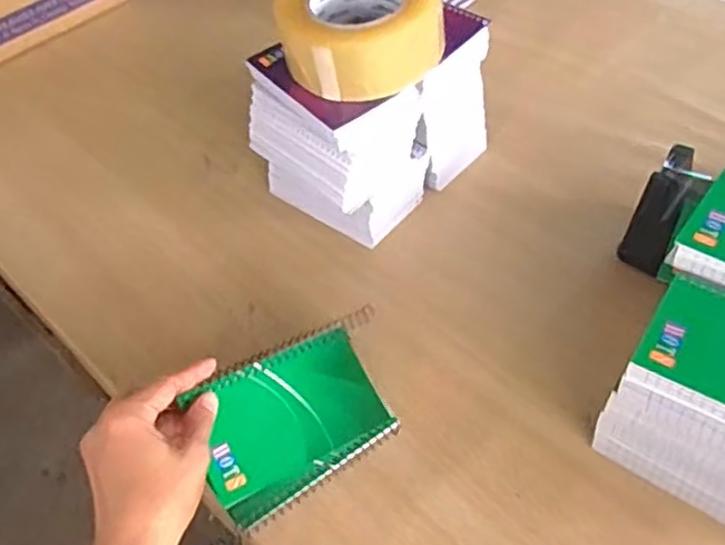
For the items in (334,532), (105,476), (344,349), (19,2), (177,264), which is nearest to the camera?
(105,476)

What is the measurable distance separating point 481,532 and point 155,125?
1.845ft

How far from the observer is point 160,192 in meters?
0.725

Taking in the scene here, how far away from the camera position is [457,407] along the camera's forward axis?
53.9 cm

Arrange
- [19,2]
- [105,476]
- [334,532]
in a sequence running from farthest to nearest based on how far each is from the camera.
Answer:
[19,2] → [334,532] → [105,476]

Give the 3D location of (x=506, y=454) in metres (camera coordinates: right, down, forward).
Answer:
(0.103, 0.131, 0.510)

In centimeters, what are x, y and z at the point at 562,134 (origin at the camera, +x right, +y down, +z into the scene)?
(21.2, -14.6, 74.5)

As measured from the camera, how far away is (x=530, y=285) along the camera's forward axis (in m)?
0.608

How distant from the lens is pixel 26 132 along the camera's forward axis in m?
0.835

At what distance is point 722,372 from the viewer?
1.285 ft

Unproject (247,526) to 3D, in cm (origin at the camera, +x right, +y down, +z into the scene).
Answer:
(-7.6, 16.9, 47.7)

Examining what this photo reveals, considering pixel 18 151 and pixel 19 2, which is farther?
pixel 19 2

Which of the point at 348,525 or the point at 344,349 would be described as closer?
the point at 348,525

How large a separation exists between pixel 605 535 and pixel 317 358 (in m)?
0.228

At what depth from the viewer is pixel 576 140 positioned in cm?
73.4

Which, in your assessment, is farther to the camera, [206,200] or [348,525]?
[206,200]

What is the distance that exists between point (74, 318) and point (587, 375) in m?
0.435

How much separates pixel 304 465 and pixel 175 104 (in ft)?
1.620

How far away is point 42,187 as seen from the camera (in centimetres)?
76.5

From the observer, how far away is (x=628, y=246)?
0.594m

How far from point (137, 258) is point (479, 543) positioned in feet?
1.333

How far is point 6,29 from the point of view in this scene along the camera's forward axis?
0.915 m

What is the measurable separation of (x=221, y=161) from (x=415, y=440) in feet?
1.240
